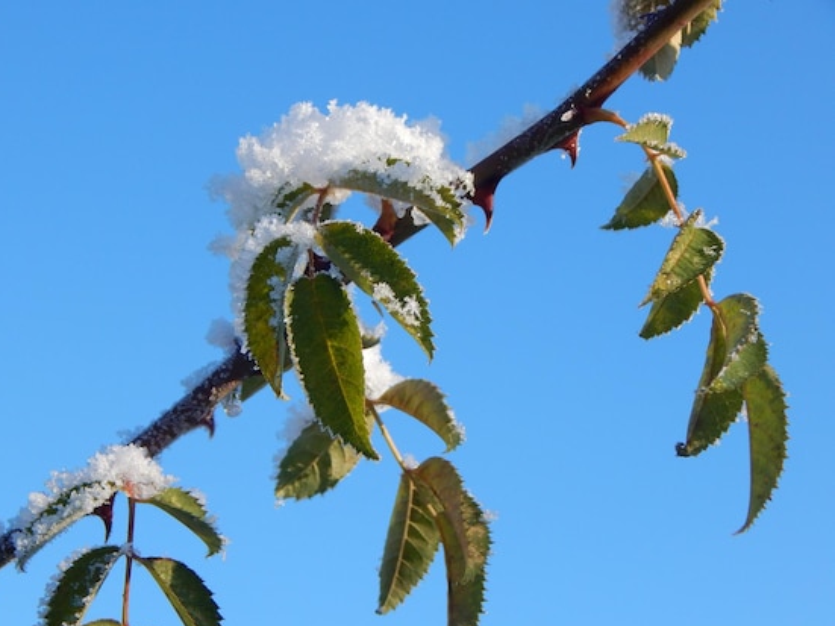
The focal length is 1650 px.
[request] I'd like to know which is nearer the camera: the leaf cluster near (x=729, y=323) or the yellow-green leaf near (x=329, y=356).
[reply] yellow-green leaf
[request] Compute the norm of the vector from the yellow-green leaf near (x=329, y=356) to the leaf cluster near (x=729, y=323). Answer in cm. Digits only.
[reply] 9.6
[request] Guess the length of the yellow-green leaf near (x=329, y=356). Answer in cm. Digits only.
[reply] 3.0
